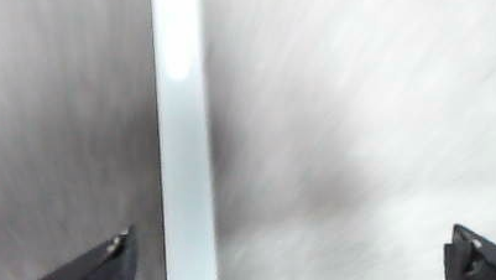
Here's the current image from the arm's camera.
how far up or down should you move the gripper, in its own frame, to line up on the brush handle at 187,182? Down by 2.9 cm.
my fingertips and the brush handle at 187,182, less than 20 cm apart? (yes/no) Yes.
